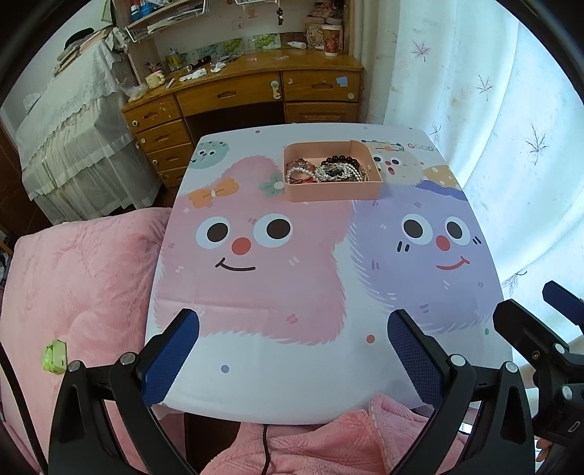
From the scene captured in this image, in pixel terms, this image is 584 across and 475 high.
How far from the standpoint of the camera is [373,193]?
0.388m

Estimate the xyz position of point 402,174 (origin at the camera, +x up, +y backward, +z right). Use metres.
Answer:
(0.163, -0.437, 0.249)

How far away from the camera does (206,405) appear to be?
10.06 inches

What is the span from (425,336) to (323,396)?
0.794 feet

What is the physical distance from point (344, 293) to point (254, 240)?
172 millimetres

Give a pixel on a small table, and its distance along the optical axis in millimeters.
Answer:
(292, 384), 268 millimeters

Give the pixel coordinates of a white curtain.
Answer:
[511, 128]

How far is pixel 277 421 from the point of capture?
24.3 centimetres

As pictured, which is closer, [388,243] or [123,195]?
[388,243]

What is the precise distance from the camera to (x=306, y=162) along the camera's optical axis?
1.484 feet

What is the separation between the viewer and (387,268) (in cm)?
33.8

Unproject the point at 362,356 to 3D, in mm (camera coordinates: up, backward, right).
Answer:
(-152, -278, 100)

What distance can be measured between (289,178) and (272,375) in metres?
0.346

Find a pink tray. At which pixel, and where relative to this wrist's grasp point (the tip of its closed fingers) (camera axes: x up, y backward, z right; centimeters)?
(334, 192), offset (13.4, -25.8, 7.8)

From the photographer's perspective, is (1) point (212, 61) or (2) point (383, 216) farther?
(1) point (212, 61)

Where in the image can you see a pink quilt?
(80, 278)

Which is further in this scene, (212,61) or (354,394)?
(212,61)

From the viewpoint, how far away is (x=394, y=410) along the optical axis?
177 millimetres

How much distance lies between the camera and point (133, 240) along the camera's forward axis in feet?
1.848

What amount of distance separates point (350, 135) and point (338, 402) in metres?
0.575

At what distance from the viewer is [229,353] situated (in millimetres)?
294
